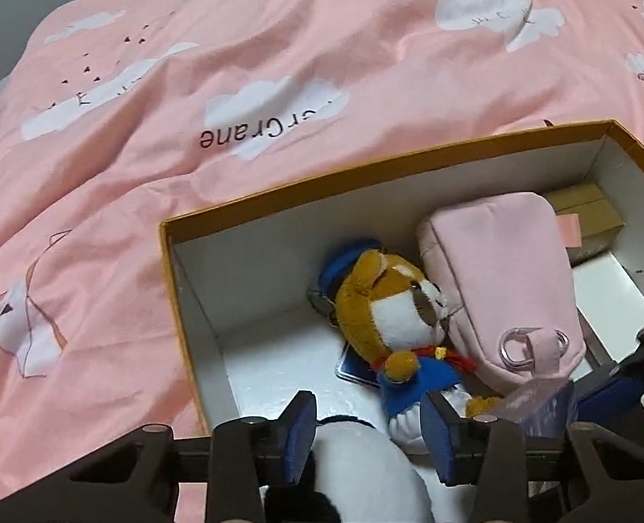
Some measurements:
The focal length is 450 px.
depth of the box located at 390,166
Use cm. Approximately 22.6 centimeters
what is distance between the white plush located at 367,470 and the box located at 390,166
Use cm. Approximately 14.8 centimeters
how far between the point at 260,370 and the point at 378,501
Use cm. Approximately 12.8 centimeters
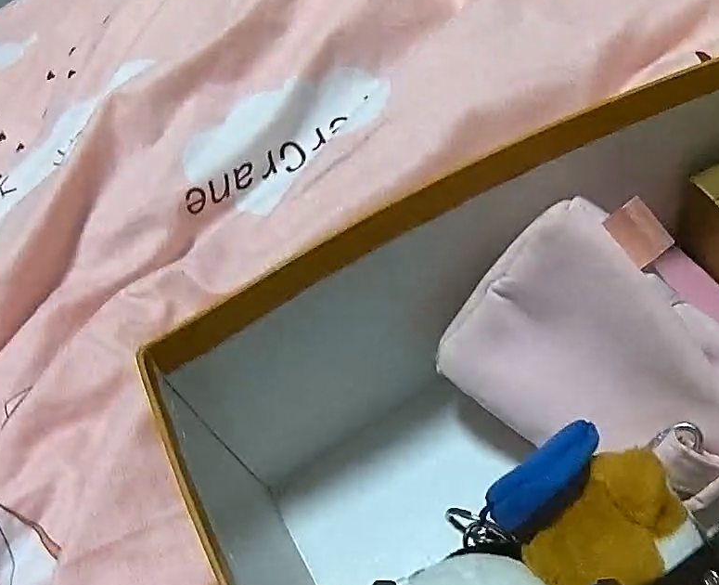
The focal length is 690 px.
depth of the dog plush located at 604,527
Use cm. Approximately 18.9 centimeters
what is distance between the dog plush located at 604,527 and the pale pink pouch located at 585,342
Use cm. Approximately 7.6 centimeters
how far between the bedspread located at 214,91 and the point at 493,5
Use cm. Approximately 18.5 centimeters
